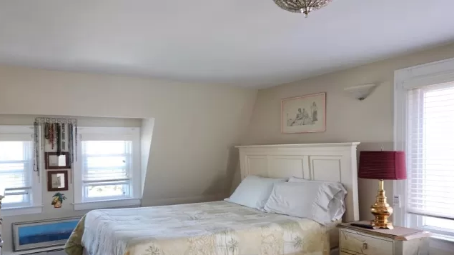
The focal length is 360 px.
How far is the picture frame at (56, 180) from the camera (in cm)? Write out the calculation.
Edge pixels: (57, 170), (57, 191)
Physical size: about 26.4 cm
Apparent size = 191 - 170 = 21 px
Distance from the camera = focal length * physical size / apparent size = 360 * 26.4 / 21 = 452.6 cm
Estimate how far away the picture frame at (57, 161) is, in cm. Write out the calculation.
Edge pixels: (44, 160), (70, 160)
Physical size: about 33.0 cm
Apparent size = 70 - 44 = 26 px
Distance from the camera = focal length * physical size / apparent size = 360 * 33.0 / 26 = 456.9 cm
